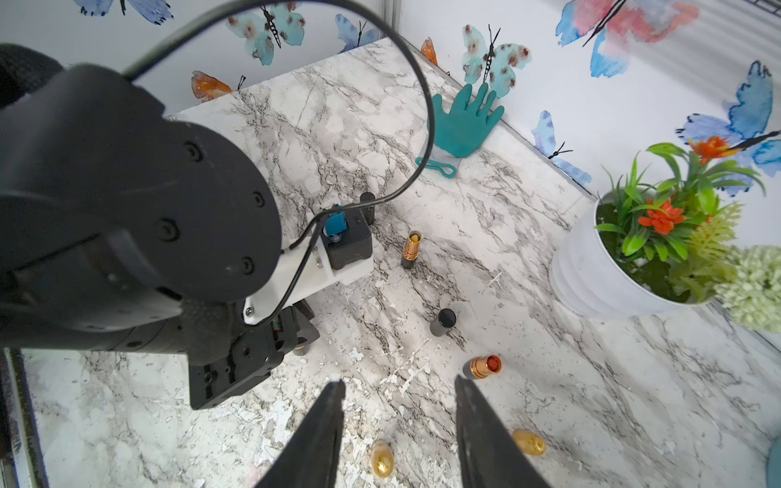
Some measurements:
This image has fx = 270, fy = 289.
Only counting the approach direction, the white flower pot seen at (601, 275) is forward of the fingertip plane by 17.0 cm.
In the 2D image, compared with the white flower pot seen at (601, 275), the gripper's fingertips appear lower.
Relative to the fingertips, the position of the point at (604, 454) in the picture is lower.
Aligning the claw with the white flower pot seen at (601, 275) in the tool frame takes 20.7 cm right and 6.1 cm down.
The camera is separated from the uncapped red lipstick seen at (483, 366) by 26.2 cm.
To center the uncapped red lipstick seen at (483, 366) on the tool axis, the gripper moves 8.5 cm right and 12.9 cm down.
